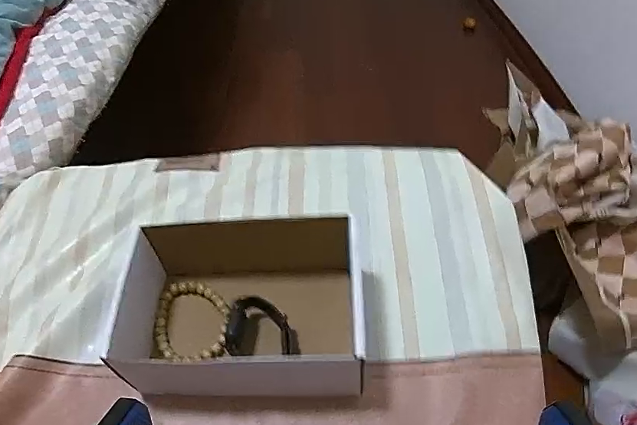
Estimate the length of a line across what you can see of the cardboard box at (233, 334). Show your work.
Actual size ≈ 13.5 cm
Opposite edges: (233, 221), (233, 396)
Size in pixels = 396 − 221 = 175 px
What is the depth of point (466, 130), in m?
1.23
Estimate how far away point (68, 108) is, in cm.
60.8
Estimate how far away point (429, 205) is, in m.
0.45
